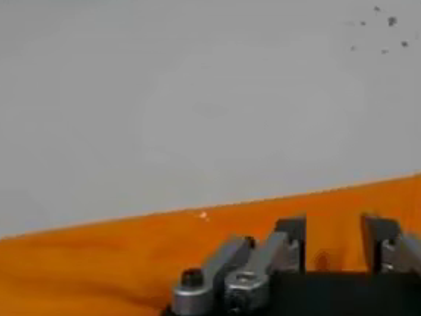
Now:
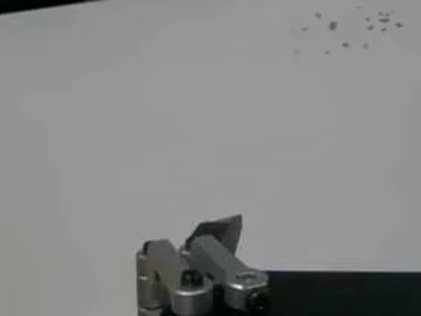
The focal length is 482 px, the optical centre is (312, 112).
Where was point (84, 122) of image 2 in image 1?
[136, 105]
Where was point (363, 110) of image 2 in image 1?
[420, 118]
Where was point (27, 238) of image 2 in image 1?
[77, 221]
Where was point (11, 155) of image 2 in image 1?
[65, 132]
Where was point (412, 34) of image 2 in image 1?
out of view
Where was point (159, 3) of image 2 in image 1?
out of view
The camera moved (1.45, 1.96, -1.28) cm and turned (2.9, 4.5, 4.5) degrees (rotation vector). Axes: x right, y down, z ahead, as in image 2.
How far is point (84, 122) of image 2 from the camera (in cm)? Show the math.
In image 1: (136, 105)
Lens distortion: small
Corrected for the turn = (136, 105) rotated by (-2.9, -4.5, -4.5) degrees = (92, 145)
Shift in y = 145 - 122 = 23 px
Pixels from centre = 145 - 112 = 33 px
Depth = (focal length × move down - pixels from centre × move ahead) / shift = (482 × 1.96 - 33 × (-1.28)) / 23 = (944.72 - (-42.24)) / 23 = 986.96 / 23 = 42.9 cm
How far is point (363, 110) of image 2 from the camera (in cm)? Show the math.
In image 1: (420, 118)
Lens distortion: small
Corrected for the turn = (420, 118) rotated by (-2.9, -4.5, -4.5) degrees = (382, 135)
Shift in y = 135 - 110 = 25 px
Pixels from centre = 135 - 112 = 23 px
Depth = (focal length × move down - pixels from centre × move ahead) / shift = (482 × 1.96 - 23 × (-1.28)) / 25 = (944.72 - (-29.44)) / 25 = 974.16 / 25 = 39.0 cm
